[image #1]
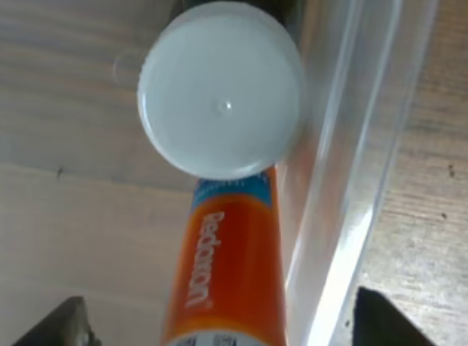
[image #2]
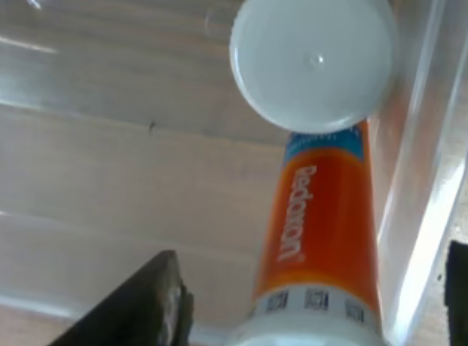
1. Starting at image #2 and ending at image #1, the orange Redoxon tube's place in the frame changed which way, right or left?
left
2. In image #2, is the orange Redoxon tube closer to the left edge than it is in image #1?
no
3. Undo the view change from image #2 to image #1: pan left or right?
left
